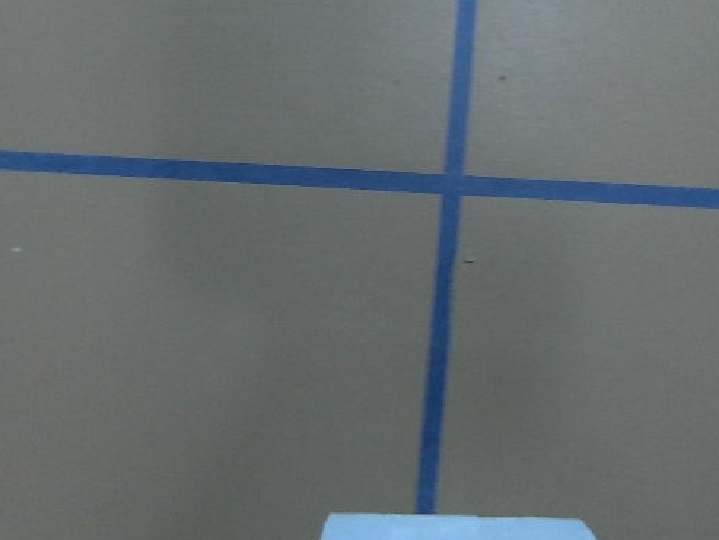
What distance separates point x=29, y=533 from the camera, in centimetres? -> 33
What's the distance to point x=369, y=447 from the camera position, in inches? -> 13
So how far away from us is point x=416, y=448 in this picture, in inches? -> 13
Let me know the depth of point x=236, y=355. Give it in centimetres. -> 33
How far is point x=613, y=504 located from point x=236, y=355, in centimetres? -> 19
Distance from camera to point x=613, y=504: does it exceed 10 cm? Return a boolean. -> true
